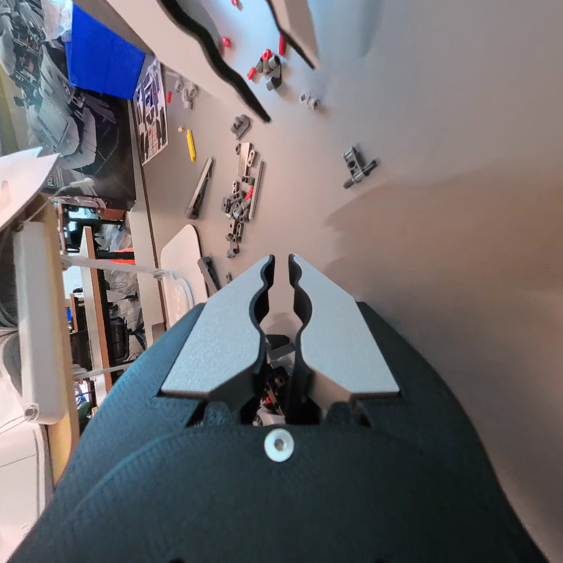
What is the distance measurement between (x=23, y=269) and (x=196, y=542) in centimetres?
32.2

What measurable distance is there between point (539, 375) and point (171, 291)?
0.44m

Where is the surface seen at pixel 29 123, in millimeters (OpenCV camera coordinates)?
(-464, -292, 436)

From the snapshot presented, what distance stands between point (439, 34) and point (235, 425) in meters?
0.20

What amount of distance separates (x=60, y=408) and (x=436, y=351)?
1.076 feet

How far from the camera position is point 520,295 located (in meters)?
0.11

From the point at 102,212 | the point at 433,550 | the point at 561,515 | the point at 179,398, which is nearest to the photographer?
the point at 433,550

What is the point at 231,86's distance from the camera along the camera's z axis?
13.5 centimetres

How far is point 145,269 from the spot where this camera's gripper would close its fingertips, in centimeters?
32.0

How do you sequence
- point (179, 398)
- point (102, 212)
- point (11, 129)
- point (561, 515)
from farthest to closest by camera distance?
point (102, 212) > point (11, 129) > point (561, 515) > point (179, 398)

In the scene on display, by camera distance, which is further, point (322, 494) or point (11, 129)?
point (11, 129)

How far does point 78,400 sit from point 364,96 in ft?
13.75

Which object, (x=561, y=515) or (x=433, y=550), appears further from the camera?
(x=561, y=515)

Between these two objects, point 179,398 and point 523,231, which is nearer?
point 179,398

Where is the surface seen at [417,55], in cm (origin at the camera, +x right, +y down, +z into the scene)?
(7.5, -12.4, 13.0)

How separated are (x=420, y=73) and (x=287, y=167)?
10.6 cm

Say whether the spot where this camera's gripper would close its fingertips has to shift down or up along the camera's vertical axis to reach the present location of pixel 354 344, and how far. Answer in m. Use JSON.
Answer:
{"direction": "down", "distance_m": 0.036}

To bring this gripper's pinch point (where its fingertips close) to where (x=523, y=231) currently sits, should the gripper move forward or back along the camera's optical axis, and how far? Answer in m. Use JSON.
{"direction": "back", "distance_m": 0.045}

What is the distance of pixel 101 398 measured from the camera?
1.71 meters

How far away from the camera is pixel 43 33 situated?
0.45 metres

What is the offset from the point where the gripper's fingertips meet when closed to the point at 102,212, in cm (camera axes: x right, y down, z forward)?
(-264.1, -100.7, 333.2)

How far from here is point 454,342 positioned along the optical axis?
129 millimetres

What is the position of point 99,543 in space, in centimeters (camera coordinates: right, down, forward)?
(-2.9, 4.2, 3.8)

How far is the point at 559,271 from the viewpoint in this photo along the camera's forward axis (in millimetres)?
100

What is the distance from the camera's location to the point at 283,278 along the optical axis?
0.22 m

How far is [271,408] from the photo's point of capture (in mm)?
215

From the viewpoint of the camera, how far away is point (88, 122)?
19.52 inches
